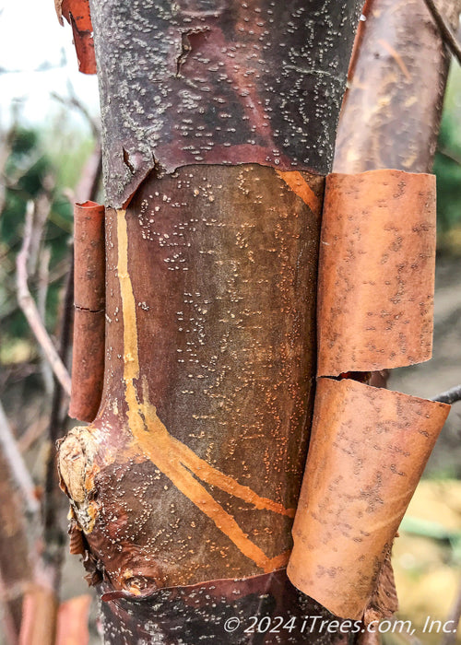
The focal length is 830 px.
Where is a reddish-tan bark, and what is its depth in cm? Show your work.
Pixel: (88, 310)
Edges: (86, 419), (89, 202)
Span in pixels = √((89 − 86)² + (419 − 202)²) = 217 px
Physical span ≈ 6.9 cm
Depth = focal length × physical span ÷ span in pixels = 830 × 6.9 ÷ 217 = 26.4 cm
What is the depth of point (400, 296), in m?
0.221
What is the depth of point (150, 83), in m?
0.212
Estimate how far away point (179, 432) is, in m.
0.222
